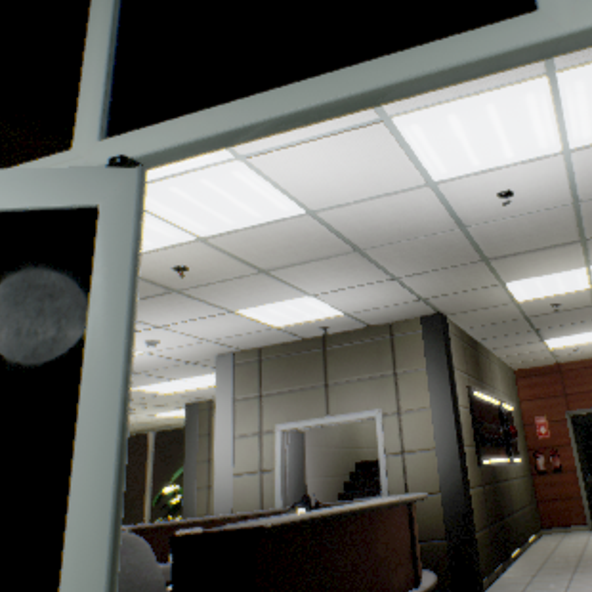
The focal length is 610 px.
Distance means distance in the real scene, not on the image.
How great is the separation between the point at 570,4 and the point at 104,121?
3.47ft

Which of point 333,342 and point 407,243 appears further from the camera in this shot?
point 333,342

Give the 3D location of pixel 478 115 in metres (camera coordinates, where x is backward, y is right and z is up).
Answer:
(-3.51, 1.11, 1.11)

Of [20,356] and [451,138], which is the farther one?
[451,138]

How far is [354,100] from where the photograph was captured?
1.19 metres

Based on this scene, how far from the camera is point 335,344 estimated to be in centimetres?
870

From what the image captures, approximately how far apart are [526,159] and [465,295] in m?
3.42

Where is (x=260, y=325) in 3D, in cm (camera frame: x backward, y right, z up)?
(-811, -39, -33)

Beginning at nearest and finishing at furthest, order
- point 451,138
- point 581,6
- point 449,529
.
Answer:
1. point 581,6
2. point 451,138
3. point 449,529

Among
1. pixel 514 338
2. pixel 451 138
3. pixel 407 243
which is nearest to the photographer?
pixel 451 138

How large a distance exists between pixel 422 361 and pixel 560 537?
19.8 ft

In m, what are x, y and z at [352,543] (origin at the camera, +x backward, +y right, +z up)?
(-2.73, 0.26, -1.02)

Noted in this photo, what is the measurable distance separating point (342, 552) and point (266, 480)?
627 cm

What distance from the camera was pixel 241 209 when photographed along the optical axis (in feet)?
15.5

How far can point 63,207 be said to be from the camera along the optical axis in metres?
1.40

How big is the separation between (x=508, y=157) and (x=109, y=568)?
3630 mm

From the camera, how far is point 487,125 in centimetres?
361

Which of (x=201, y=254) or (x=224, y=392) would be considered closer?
(x=201, y=254)

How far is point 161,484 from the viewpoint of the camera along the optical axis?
679 inches

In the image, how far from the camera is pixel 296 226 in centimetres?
508

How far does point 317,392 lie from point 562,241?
4.17 meters

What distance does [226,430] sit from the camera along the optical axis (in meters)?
9.17

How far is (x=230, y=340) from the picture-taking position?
880 centimetres
